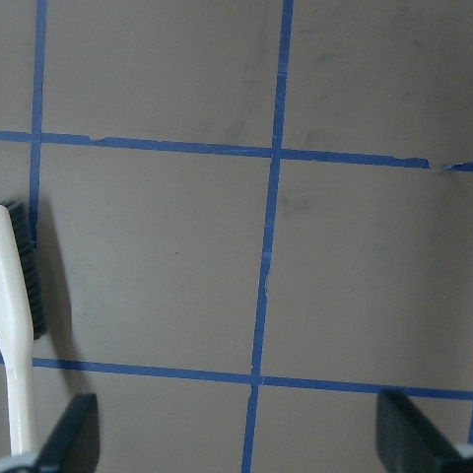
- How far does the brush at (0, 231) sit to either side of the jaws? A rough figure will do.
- left by 20 cm
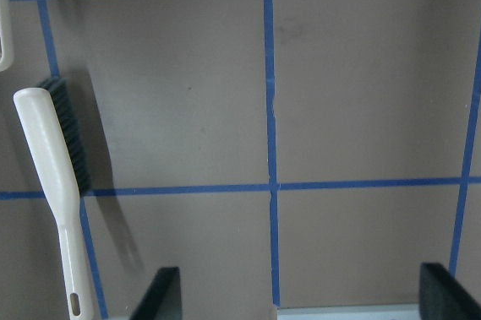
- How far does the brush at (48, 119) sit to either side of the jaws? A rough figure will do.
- left by 24 cm
